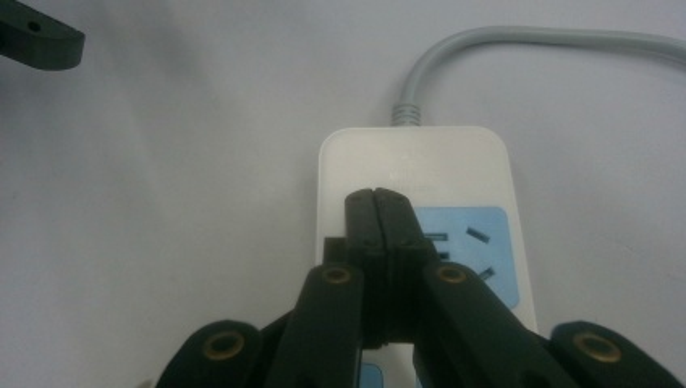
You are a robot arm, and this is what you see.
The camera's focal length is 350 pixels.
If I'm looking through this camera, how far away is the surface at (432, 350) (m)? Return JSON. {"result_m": 0.066}
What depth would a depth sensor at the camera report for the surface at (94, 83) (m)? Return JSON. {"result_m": 0.180}
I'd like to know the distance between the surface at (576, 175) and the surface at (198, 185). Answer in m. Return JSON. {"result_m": 0.170}
